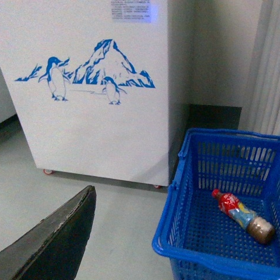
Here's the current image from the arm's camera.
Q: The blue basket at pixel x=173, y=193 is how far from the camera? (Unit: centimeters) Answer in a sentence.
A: The camera sees the blue basket at pixel x=173, y=193 at a depth of 52 cm.
